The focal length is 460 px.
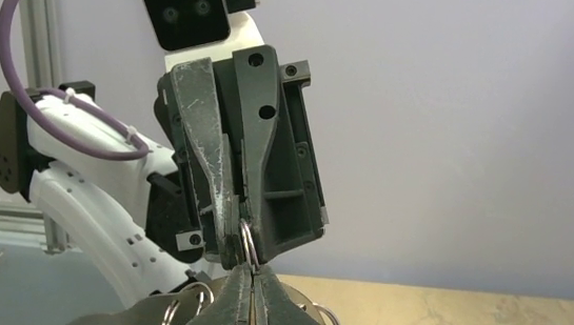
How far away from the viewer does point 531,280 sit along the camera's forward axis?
0.771 m

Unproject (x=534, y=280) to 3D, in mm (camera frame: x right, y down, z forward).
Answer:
(408, 196, 771)

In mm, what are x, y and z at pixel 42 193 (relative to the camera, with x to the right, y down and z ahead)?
(-250, 31, 450)

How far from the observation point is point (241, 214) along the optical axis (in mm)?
165

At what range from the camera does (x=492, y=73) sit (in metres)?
0.657

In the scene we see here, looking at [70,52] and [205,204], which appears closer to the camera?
[205,204]

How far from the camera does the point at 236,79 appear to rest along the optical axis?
228mm

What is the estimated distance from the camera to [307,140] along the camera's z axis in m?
0.249

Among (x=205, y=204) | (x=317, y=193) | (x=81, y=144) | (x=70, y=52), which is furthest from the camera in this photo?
(x=70, y=52)

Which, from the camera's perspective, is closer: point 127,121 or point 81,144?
point 81,144

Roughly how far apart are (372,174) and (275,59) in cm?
50.0

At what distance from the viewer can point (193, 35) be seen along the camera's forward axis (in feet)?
0.833

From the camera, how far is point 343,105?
2.197 feet

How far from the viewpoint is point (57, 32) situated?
62.2cm

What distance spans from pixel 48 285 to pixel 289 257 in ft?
1.205

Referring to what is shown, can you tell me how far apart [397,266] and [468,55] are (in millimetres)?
345

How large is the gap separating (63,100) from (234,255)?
0.361m

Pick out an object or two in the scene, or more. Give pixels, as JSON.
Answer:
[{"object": "small split ring", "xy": [249, 240]}]
